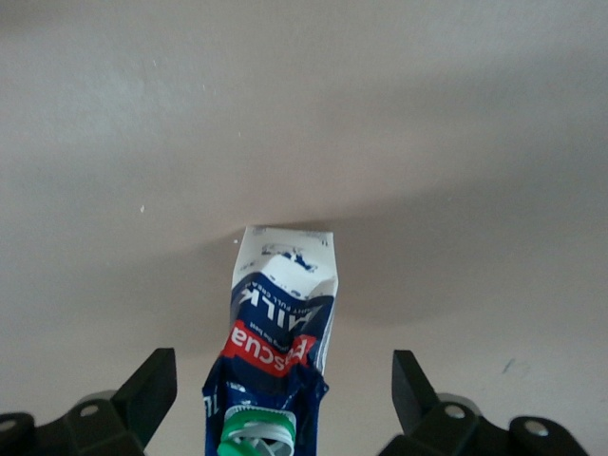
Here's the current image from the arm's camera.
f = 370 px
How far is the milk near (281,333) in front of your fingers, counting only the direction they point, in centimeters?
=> 1.5 centimeters
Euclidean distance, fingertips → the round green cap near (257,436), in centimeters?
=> 3.2 centimeters
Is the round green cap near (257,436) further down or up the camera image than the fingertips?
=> down
